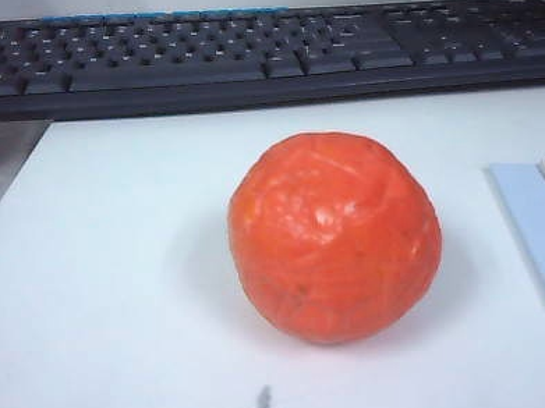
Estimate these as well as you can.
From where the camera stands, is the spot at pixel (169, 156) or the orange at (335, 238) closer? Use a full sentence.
Of the spot at pixel (169, 156) and the orange at (335, 238), nearest the camera position is the orange at (335, 238).

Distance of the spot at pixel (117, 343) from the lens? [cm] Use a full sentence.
In this image, the depth of the spot at pixel (117, 343) is roughly 23.8 cm.

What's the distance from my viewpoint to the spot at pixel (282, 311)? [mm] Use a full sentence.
The spot at pixel (282, 311) is at a depth of 210 mm.

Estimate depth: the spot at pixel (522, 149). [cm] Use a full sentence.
The estimated depth of the spot at pixel (522, 149) from the camera is 35.0 cm.

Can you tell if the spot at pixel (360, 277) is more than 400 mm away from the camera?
no

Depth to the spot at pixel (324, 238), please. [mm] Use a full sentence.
Looking through the camera, the spot at pixel (324, 238) is about 195 mm away.

